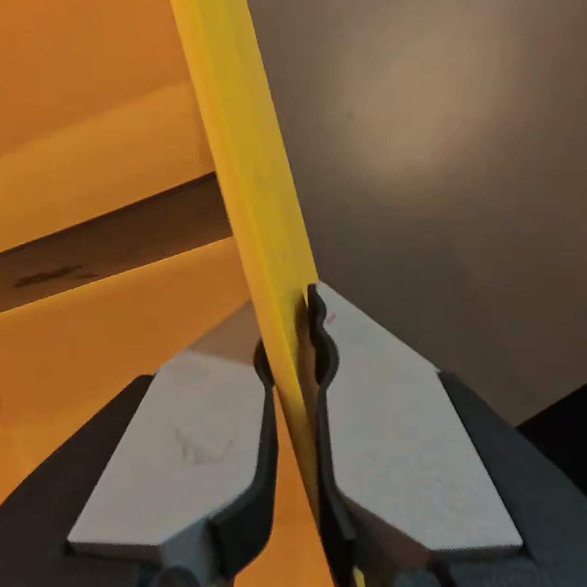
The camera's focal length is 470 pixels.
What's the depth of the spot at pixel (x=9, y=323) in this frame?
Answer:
241mm
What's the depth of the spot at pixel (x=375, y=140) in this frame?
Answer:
270mm
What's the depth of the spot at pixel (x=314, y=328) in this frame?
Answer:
124mm
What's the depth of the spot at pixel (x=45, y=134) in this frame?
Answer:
237mm
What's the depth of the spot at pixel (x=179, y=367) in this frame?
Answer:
97mm
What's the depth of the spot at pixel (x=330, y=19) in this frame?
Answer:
282mm
